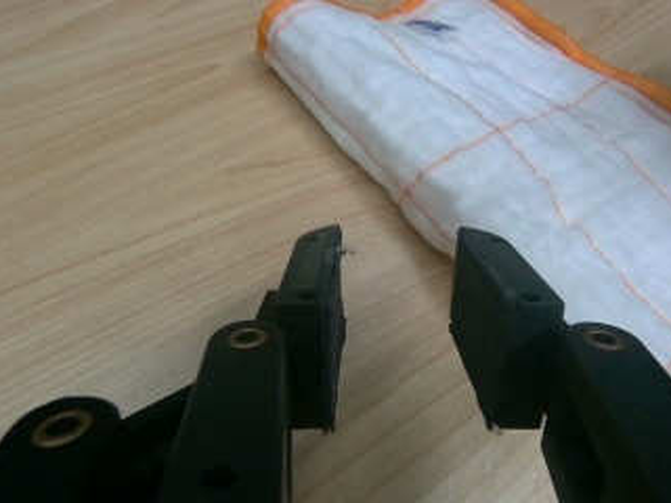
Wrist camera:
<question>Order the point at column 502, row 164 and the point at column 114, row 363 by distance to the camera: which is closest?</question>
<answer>the point at column 114, row 363</answer>
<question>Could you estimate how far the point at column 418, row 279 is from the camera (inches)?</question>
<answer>5.9 inches</answer>
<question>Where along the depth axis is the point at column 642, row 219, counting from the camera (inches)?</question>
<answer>6.1 inches</answer>
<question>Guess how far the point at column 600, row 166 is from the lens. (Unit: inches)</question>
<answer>6.5 inches</answer>
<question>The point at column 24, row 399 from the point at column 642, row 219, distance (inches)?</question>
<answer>8.0 inches</answer>
